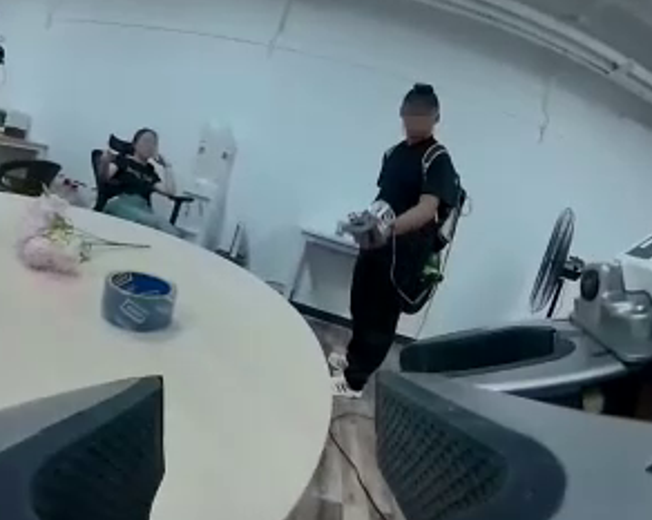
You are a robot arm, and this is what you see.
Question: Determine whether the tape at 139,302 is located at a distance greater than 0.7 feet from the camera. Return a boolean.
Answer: True

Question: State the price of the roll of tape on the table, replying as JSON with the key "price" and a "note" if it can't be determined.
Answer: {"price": null, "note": "The photo doesn't show what the tape cost."}

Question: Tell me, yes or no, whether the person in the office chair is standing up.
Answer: No, the person in the office chair is sitting down.

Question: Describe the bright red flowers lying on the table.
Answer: The flowers lying on the table are pale pink, not bright red.

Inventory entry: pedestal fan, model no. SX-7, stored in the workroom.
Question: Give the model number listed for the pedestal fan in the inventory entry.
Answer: The model number listed for the pedestal fan is SX-7.

